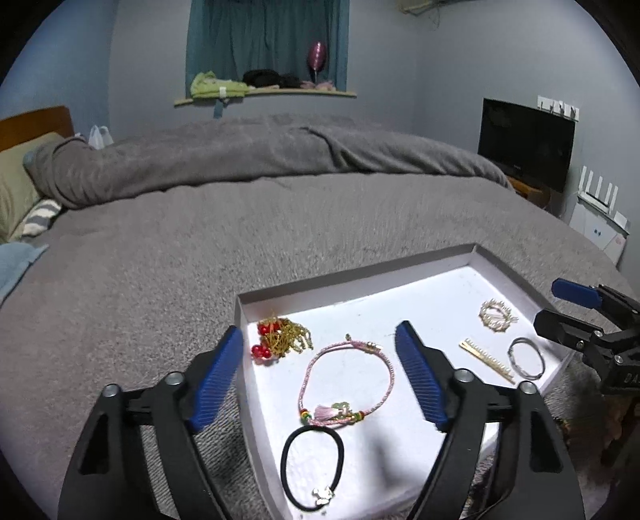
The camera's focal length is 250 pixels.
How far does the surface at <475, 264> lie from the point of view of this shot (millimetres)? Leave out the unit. 280
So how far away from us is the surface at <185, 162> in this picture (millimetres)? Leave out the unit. 552
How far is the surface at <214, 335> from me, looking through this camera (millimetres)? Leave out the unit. 205
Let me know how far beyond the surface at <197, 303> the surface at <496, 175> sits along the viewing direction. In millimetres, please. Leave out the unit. 506
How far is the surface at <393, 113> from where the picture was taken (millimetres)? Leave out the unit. 2086
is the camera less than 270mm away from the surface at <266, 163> no
